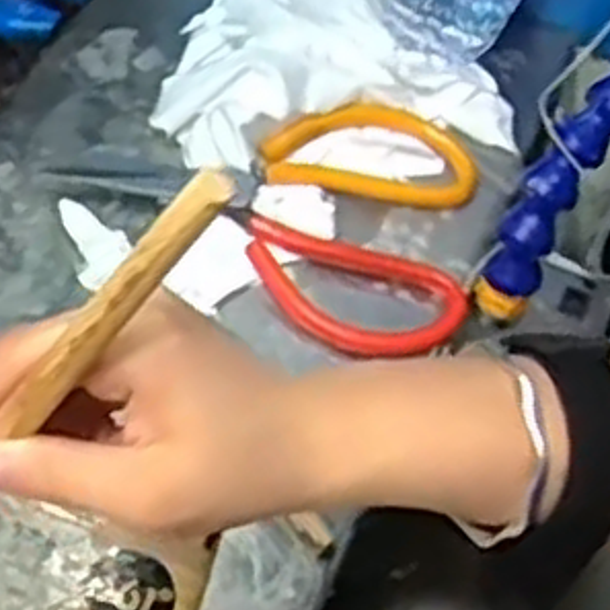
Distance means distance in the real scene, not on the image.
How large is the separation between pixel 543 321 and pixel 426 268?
103 millimetres

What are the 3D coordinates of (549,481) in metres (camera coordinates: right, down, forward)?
(0.071, 0.052, 0.390)

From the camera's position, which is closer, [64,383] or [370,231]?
[64,383]

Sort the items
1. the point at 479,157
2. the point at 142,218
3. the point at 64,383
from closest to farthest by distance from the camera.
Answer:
1. the point at 64,383
2. the point at 142,218
3. the point at 479,157

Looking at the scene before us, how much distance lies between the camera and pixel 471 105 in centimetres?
65.8

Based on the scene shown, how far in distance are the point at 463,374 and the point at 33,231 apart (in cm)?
26.1

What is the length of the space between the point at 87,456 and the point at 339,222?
0.280 metres

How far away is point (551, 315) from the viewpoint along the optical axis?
67.8 centimetres

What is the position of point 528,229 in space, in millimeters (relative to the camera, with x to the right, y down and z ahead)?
(95, -33, 569)

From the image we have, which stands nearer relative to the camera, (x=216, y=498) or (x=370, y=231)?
(x=216, y=498)

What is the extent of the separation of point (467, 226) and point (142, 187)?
15.8 cm

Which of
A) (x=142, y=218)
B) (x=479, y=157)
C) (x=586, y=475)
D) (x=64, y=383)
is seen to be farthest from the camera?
(x=479, y=157)

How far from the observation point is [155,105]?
63.6 cm

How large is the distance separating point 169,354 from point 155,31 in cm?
36.1

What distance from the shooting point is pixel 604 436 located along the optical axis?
39.6 cm

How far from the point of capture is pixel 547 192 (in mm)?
560

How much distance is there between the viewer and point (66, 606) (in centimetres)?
47.8

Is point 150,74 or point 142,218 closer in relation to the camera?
point 142,218

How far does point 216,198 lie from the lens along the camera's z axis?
0.932ft

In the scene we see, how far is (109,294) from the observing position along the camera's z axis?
311 mm

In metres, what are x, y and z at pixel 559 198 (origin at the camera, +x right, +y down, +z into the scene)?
(0.107, -0.045, 0.561)

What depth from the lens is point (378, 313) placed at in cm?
59.6

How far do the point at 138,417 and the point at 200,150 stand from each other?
0.275 meters
